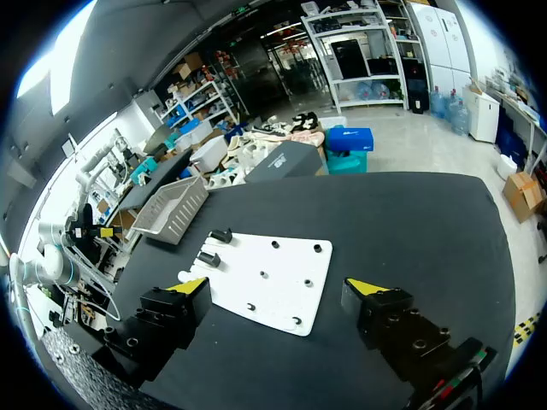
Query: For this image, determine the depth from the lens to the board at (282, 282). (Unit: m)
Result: It's roughly 0.277 metres from the lens.
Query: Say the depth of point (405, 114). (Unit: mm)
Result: Somewhere near 1894 millimetres.
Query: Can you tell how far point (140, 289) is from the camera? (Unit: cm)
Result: 41.9 centimetres or so.
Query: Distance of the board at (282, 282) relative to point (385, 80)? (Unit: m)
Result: Roughly 3.176 metres.
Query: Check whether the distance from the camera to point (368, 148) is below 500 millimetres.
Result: Nope
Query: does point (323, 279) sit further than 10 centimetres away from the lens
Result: Yep
